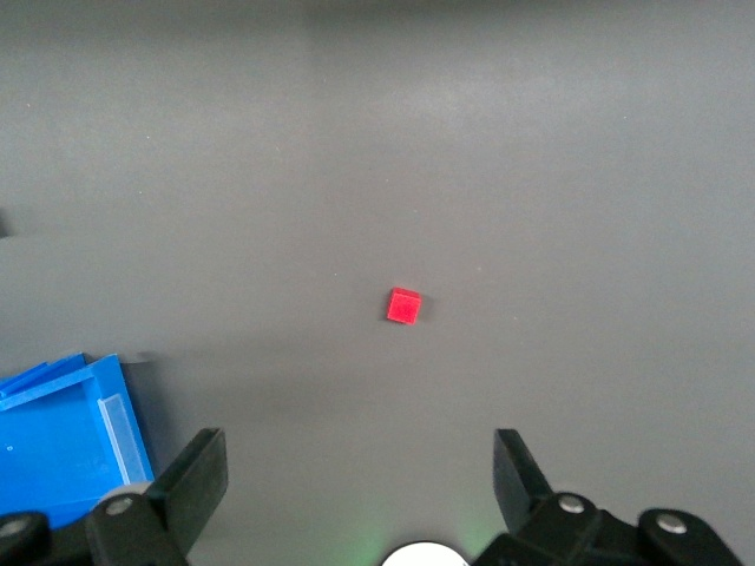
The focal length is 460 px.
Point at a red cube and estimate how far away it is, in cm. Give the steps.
Position in the image: (405, 303)
Opposite edges: (389, 302), (419, 310)
Span in pixels = √((419 - 389)² + (310 - 302)²) = 31 px
Actual span ≈ 4.0 cm
Depth = focal length × actual span / span in pixels = 460 × 4.0 / 31 = 59.4 cm
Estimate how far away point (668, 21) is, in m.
0.55
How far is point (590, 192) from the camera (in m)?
0.59
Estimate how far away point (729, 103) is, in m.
0.57
